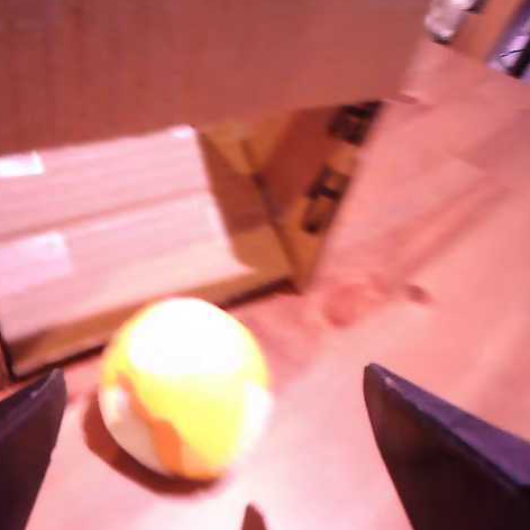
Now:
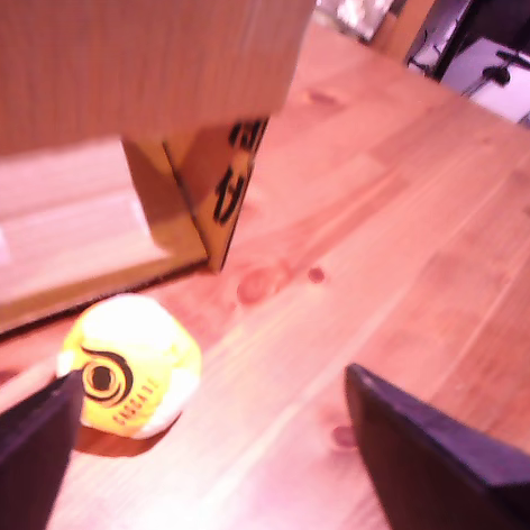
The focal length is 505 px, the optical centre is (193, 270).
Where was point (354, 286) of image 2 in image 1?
[464, 311]
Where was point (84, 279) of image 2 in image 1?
[154, 295]
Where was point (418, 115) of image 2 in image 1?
[510, 117]
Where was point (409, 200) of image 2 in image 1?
[514, 211]
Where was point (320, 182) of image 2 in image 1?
[410, 189]
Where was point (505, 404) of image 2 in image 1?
out of view
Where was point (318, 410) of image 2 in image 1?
hidden
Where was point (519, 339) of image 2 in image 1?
out of view
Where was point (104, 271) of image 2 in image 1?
[176, 286]
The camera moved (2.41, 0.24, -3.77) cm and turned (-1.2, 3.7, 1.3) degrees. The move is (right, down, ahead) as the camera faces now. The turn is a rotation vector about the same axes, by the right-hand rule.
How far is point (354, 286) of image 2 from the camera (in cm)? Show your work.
Match in image 1: (464, 311)
Lens distortion: small
Corrected for the turn = (464, 311) rotated by (1.2, -3.7, -1.3) degrees = (424, 294)
Disparity in x = 424 - 354 = 70 px
Pixels from centre = 424 - 193 = 231 px
Depth = (focal length · move right - pixels from centre · move ahead) / disparity = (505 · 2.41 - 231 · (-3.77)) / 70 = (1217.05 - (-870.87)) / 70 = 2087.92 / 70 = 29.8 cm
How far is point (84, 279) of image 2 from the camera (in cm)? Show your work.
Match in image 1: (154, 295)
Lens distortion: small
Corrected for the turn = (154, 295) rotated by (1.2, -3.7, -1.3) degrees = (121, 286)
Disparity in x = 121 - 84 = 37 px
Pixels from centre = 121 - 193 = -72 px
Depth = (focal length · move right - pixels from centre · move ahead) / disparity = (505 · 2.41 - (-72) · (-3.77)) / 37 = (1217.05 - 271.44) / 37 = 945.61 / 37 = 25.6 cm
